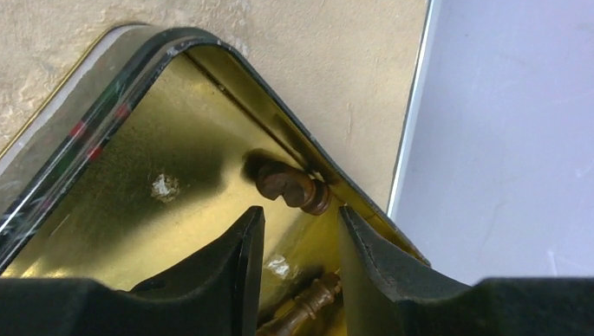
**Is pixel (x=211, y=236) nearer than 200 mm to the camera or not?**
Yes

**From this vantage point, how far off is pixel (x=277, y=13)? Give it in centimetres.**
15 cm

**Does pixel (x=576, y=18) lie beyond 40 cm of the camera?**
No

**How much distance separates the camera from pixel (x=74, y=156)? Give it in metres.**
0.08 m

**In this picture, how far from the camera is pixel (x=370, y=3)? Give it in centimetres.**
18 cm

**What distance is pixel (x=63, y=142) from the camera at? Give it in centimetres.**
8 cm

